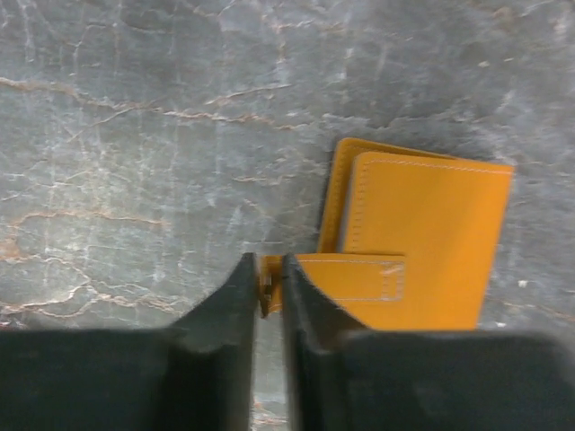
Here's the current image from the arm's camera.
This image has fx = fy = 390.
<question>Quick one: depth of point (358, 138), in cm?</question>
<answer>17.1 cm</answer>
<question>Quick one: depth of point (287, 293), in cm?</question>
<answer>10.6 cm</answer>
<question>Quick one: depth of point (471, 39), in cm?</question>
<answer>17.6 cm</answer>
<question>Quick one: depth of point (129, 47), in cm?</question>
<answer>15.7 cm</answer>
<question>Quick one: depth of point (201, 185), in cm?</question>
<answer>17.1 cm</answer>
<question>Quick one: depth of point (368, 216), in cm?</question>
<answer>15.9 cm</answer>
